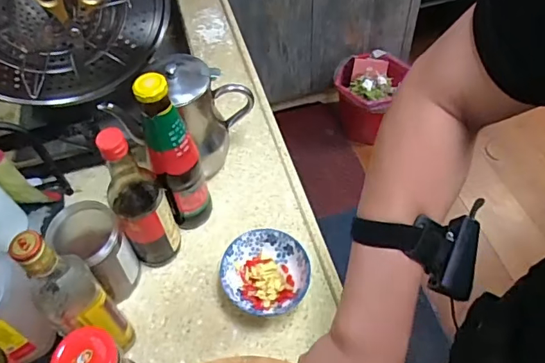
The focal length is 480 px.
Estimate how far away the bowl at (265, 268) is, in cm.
62.0
